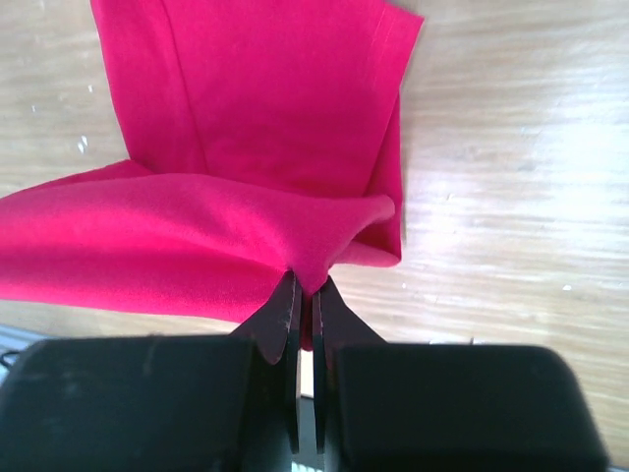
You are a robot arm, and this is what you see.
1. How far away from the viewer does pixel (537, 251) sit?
0.261 meters
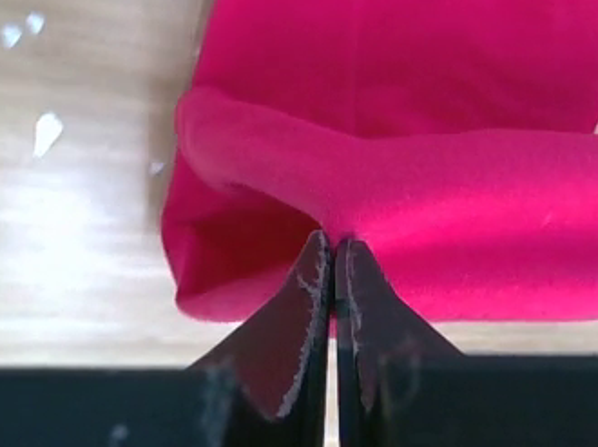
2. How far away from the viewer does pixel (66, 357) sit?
0.333 meters
